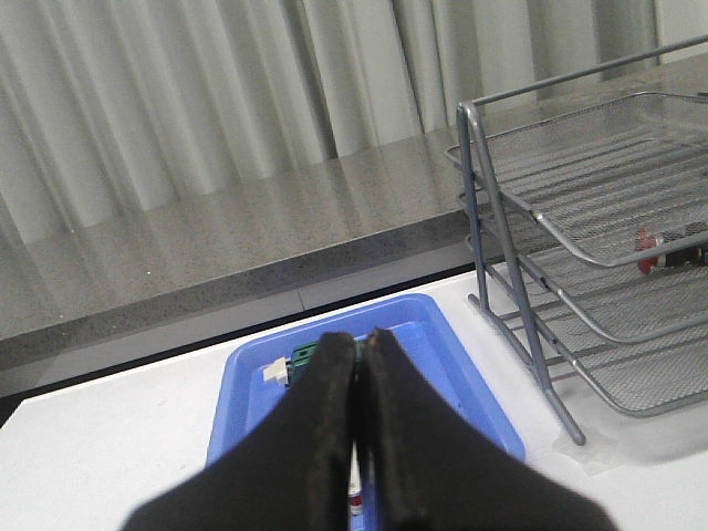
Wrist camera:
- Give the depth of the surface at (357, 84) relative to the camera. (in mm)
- The depth is 1256 mm.
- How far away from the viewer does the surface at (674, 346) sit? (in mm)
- 488 mm from the camera.
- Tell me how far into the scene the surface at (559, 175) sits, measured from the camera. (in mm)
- I'd say 564 mm.
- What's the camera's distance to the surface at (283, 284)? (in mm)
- The depth is 747 mm.
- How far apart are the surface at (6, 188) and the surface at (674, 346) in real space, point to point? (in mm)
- Looks like 1309 mm.
